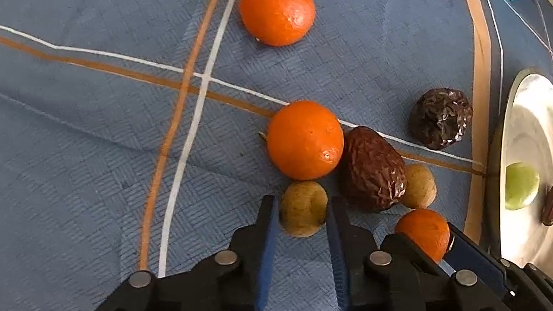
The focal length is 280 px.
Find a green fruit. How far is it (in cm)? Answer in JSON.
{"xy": [521, 178], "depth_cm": 16.5}
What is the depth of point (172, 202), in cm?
11.9
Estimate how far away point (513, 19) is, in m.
0.26
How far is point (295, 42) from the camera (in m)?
0.15
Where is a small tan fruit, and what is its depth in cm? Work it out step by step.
Position in the image: (303, 207)
Opposite edges: (299, 237), (306, 181)
Size in pixels = √((306 - 299)² + (237 - 181)²) = 56 px
Actual size ≈ 2.6 cm
Distance = focal length × actual size / size in pixels = 280 × 2.6 / 56 = 13.0 cm
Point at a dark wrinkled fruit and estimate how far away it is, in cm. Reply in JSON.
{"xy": [372, 169], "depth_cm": 12.8}
